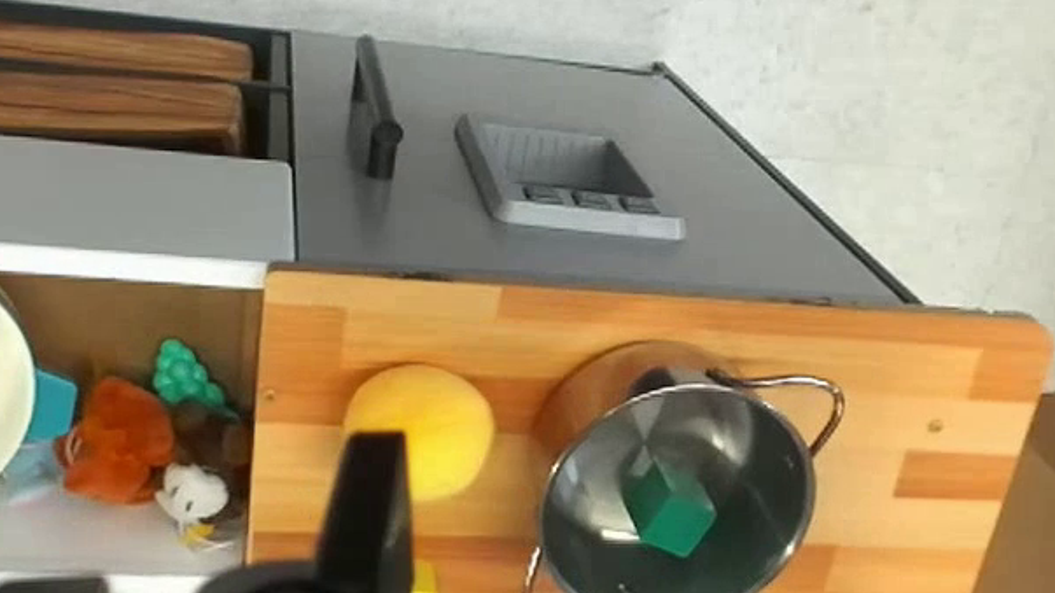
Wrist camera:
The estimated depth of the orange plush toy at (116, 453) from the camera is 24.8 inches.
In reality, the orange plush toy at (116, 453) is 1.9 inches wide.
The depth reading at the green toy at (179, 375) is 25.8 inches.
